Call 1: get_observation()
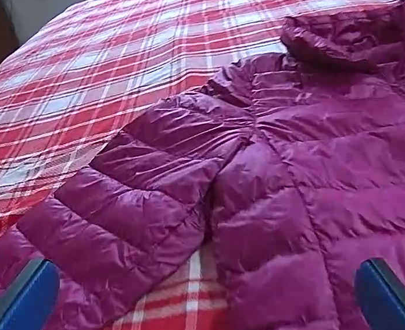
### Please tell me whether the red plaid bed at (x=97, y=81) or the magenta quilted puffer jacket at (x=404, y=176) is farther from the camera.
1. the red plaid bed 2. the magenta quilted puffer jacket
1

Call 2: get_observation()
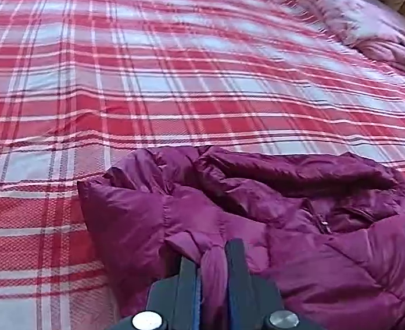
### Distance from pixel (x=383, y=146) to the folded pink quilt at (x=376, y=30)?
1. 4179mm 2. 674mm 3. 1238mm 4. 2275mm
2

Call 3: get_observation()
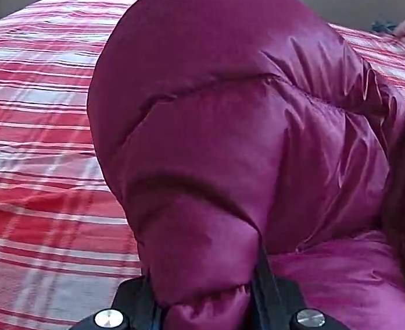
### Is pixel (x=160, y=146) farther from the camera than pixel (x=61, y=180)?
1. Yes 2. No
2

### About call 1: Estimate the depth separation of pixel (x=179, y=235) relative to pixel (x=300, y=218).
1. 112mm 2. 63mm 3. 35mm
3

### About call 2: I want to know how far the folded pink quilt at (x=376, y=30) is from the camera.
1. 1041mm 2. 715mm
1

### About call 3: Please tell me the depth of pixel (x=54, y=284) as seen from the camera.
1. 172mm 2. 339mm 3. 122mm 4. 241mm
4

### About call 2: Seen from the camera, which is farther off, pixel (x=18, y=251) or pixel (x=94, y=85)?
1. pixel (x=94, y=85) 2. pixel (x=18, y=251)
1

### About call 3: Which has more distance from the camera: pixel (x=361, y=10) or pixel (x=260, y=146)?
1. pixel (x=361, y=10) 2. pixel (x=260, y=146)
1

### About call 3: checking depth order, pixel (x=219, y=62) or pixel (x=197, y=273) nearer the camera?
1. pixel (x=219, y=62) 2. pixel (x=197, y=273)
2

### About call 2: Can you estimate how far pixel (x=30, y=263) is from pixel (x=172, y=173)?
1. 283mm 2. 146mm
2

